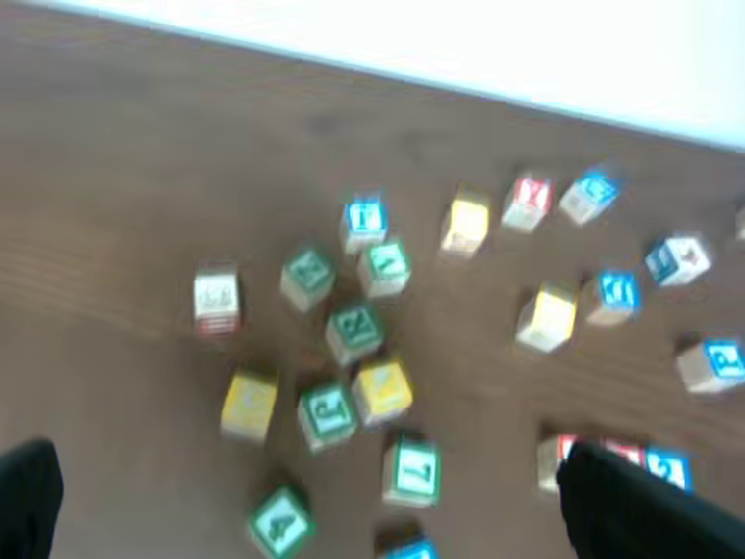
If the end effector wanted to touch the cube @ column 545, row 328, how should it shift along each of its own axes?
Right: 17.9 centimeters, down: 12.5 centimeters, forward: 26.2 centimeters
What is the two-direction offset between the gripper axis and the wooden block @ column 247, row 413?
Left: 3.7 centimeters, down: 14.6 centimeters
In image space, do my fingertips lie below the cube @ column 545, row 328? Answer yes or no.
Yes
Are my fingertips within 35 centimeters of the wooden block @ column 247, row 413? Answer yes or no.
Yes
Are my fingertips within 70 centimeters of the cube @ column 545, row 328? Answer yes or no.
Yes
